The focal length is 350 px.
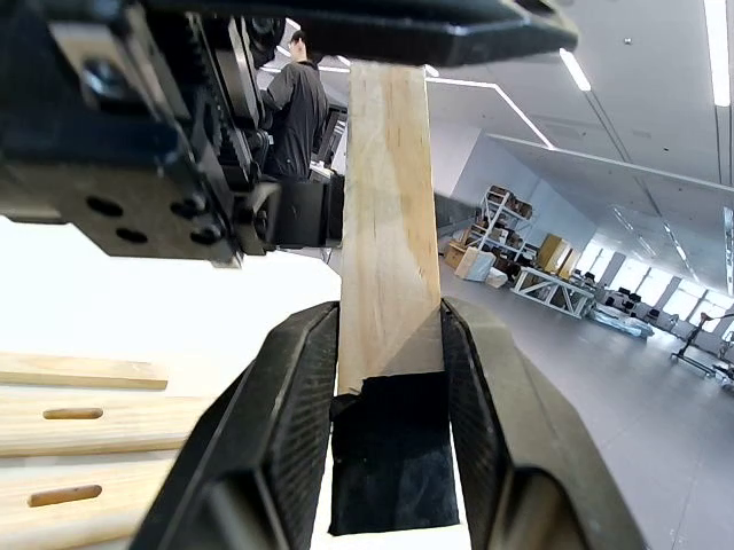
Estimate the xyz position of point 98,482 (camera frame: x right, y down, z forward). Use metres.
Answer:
(-0.151, 0.102, 0.185)

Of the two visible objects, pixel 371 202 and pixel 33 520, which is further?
pixel 33 520

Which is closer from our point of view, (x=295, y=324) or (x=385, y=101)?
(x=295, y=324)

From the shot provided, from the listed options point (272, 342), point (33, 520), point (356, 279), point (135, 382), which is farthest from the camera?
point (135, 382)

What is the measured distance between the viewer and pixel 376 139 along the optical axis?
0.121 metres

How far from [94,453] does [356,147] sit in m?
0.267

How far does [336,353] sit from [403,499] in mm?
40

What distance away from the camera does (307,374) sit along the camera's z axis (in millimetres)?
72

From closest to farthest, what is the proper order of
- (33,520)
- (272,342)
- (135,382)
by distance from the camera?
(272,342) < (33,520) < (135,382)

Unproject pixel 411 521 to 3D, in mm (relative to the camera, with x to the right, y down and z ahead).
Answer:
(8, 56, 85)

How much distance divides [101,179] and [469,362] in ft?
0.304

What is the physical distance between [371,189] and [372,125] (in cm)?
2.6

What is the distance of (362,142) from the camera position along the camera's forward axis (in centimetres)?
12.0

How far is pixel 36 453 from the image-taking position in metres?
0.213

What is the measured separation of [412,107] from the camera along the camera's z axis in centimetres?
12.7

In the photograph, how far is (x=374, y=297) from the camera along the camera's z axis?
0.102 m

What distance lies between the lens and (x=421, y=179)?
0.386 feet

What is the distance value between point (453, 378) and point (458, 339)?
0.42 inches

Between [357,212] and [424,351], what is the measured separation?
49mm

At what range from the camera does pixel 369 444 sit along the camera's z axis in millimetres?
89

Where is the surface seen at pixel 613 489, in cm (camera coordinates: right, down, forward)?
(4.0, 3.4, 6.0)

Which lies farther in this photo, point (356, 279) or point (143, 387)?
point (143, 387)

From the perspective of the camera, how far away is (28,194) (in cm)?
8.4
